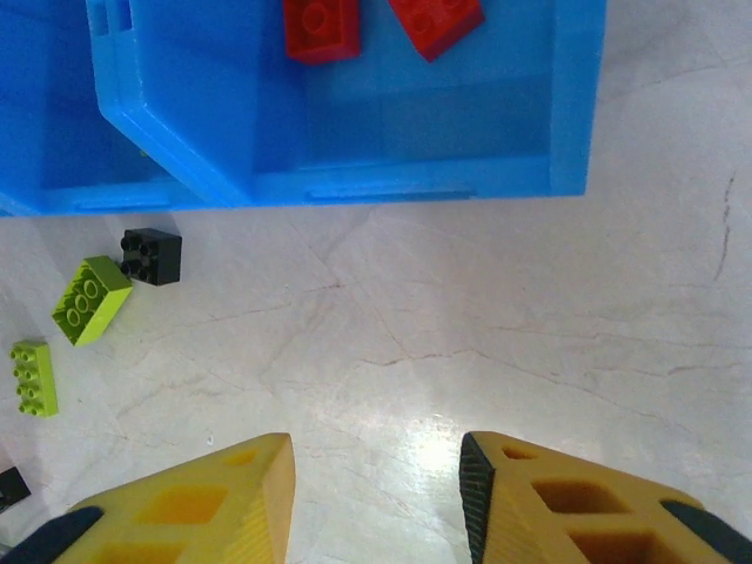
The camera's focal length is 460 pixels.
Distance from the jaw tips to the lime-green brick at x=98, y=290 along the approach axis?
8.4 inches

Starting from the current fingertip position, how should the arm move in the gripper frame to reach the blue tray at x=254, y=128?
2.2 inches to the left, 1.7 inches up, 6.1 inches forward

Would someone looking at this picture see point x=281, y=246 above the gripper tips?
yes

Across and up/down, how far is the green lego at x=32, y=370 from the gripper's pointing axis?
11.1 inches to the left, 6.3 inches down

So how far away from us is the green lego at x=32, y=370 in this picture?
14.9 inches

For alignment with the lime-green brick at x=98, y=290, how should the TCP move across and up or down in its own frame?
7.5 inches to the left, 2.9 inches down

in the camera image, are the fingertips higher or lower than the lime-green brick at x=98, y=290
lower

